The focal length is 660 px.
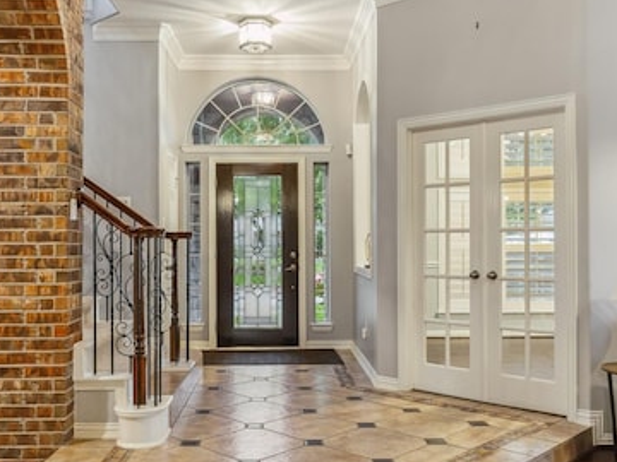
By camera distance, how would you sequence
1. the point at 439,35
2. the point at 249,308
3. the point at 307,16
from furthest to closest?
the point at 249,308
the point at 307,16
the point at 439,35

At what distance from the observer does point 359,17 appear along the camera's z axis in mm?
5657

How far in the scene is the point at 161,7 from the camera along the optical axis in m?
5.31

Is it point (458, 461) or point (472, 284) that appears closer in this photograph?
point (458, 461)

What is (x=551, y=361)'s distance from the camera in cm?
434

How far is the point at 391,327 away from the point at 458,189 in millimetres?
1123

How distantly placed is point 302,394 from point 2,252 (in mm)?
2439

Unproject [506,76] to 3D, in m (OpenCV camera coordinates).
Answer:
(1.26, -1.00, 4.46)

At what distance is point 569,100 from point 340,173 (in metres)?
2.97

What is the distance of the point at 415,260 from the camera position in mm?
4905

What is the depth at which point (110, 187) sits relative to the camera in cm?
579

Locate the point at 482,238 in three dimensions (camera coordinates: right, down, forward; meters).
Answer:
(1.15, 0.05, 4.60)

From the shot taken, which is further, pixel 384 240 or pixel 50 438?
pixel 384 240

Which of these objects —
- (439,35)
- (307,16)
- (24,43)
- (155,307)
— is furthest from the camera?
(307,16)

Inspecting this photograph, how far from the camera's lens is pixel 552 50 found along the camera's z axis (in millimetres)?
4287

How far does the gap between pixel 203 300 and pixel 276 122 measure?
2.02 meters

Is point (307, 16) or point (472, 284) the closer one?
point (472, 284)

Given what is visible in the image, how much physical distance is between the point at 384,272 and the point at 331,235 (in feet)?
6.36

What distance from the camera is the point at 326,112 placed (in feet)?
22.6

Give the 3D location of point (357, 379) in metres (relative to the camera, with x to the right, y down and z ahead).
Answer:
(0.38, 1.20, 5.38)

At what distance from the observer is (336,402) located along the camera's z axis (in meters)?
4.53

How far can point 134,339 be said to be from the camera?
3.44 meters

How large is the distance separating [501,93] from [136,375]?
2.93m
